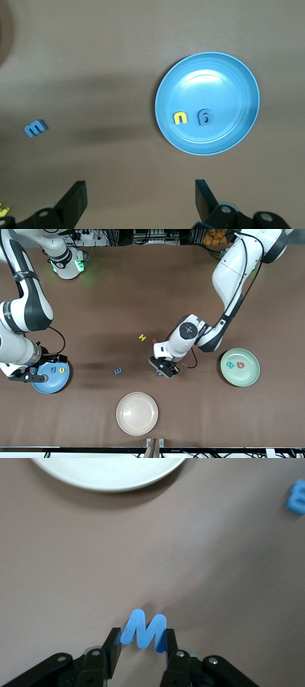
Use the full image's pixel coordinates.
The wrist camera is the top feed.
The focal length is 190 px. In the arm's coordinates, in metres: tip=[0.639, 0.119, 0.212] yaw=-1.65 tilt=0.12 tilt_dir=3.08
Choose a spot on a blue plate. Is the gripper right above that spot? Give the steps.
Blue plate: at (238, 81)
Where the gripper would land: (146, 119)
Gap right in the image ≈ 0.177 m
Gap up in the image ≈ 0.074 m
Image right, in the arm's axes = (cos(yaw), sin(yaw)) = (cos(-1.65), sin(-1.65)) = (-0.079, -0.997)
Image up, in the arm's axes = (-sin(yaw), cos(yaw)) = (0.997, -0.079)
Move = gap right × image right + gap up × image up = 0.177 × (-0.079, -0.997) + 0.074 × (0.997, -0.079) = (0.060, -0.182) m
Goal = tip + move = (0.639, 0.119) + (0.060, -0.182) = (0.699, -0.063) m
Length of the move = √(0.060² + (-0.182)²) = 0.192 m
Lined up (within 0.02 m)? 0.192 ≥ 0.02, so no
